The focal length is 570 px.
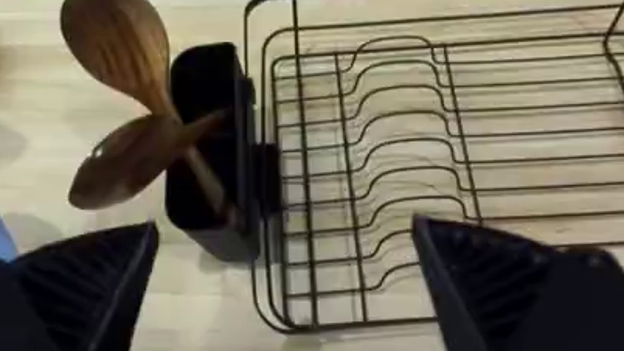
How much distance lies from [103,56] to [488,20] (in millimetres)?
401

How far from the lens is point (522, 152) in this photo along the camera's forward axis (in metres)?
0.537

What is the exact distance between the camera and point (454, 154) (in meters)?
0.542

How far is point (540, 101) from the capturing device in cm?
56.3

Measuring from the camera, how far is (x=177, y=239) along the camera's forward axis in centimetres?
51.1

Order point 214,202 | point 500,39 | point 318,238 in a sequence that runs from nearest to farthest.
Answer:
point 214,202 → point 318,238 → point 500,39

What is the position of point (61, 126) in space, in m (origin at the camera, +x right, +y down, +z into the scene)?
(-0.252, -0.049, 0.562)

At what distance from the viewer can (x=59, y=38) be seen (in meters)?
0.607

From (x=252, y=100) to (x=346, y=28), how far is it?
0.171 m

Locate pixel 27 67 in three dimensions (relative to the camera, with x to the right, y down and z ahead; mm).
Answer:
(-303, -115, 593)

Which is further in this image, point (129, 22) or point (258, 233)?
point (258, 233)

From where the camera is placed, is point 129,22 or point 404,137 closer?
point 129,22

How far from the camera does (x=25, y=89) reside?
0.581m

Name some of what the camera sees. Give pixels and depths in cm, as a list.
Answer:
- rack (488,139): 54.7 cm

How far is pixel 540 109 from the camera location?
558 mm

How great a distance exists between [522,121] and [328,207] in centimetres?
20.2

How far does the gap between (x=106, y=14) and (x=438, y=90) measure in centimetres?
32.9

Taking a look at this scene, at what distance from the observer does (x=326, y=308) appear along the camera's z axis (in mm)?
484
